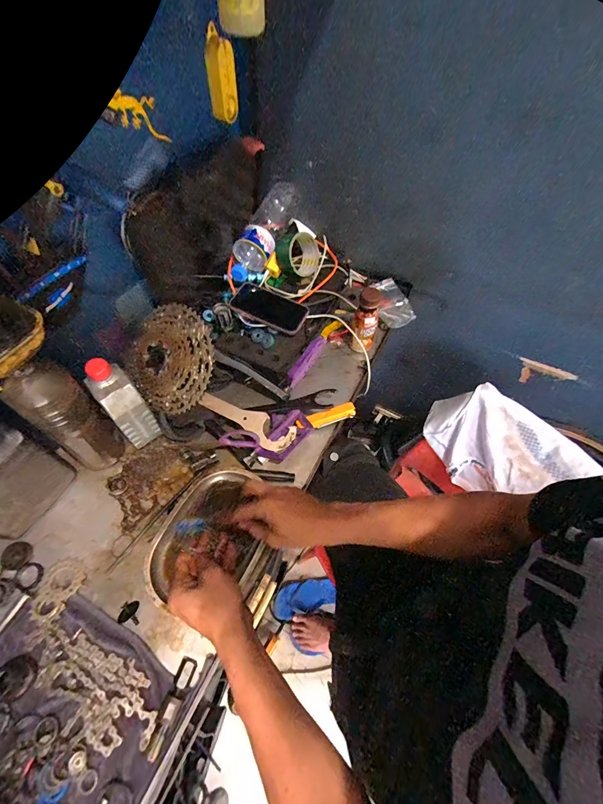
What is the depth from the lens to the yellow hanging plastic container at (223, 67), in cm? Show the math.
Opposite edges: (213, 22), (222, 122)
Physical span parallel to the image plane ≈ 17.1 cm
Apparent span = √((222 - 213)² + (122 - 22)²) = 100 px
Focal length ≈ 340 px
Depth = focal length · physical span / apparent span = 340 · 17.1 / 100 = 58.1 cm
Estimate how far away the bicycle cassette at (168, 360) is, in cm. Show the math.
Opposite edges: (170, 303), (170, 416)
Physical span parallel to the image plane ≈ 20.5 cm
Apparent span = 416 - 303 = 113 px
Depth = focal length · physical span / apparent span = 340 · 20.5 / 113 = 61.7 cm
